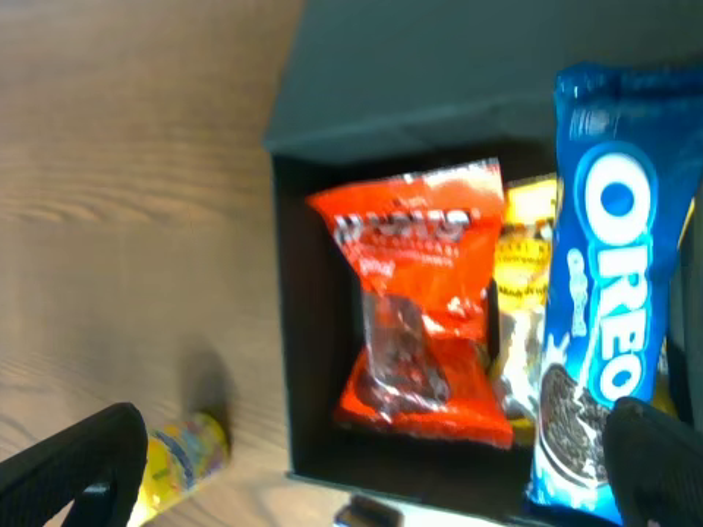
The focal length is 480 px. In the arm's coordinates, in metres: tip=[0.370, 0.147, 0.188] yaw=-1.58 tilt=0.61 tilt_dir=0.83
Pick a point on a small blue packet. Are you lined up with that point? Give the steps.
Small blue packet: pixel (640, 117)
Spot straight below the gripper: (516, 324)
Gap right in the image ≈ 0.049 m
Gap up in the image ≈ 0.083 m
Image right, in the arm's axes = (cos(yaw), sin(yaw)) = (cos(-1.58), sin(-1.58)) = (-0.009, -1.000)
Image up, in the arm's axes = (-sin(yaw), cos(yaw)) = (1.000, -0.009)
Move = gap right · image right + gap up · image up = 0.049 · (-0.009, -1.000) + 0.083 · (1.000, -0.009) = (0.083, -0.050) m
New position = tip + move = (0.370, 0.147) + (0.083, -0.050) = (0.453, 0.097) m
Distance to move = √(0.083² + (-0.050)²) = 0.097 m
Lined up (within 0.02 m)? 0.097 ≥ 0.02, so no
